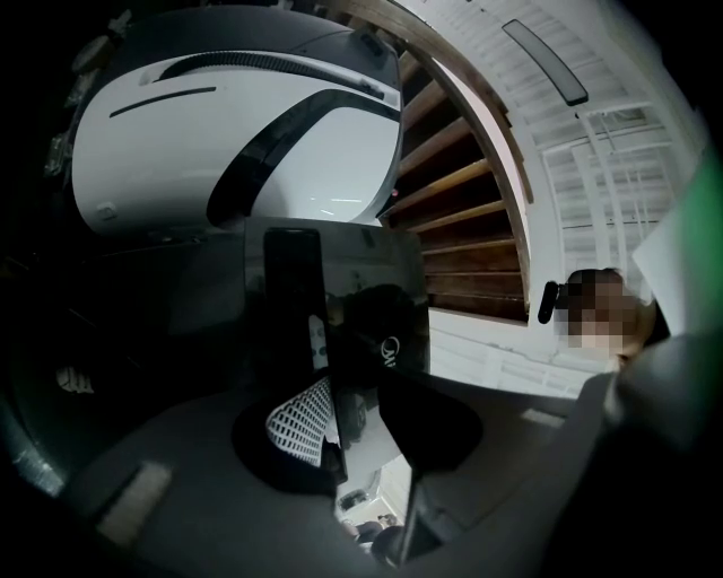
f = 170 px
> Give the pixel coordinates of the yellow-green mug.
not found
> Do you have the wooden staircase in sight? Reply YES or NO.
YES
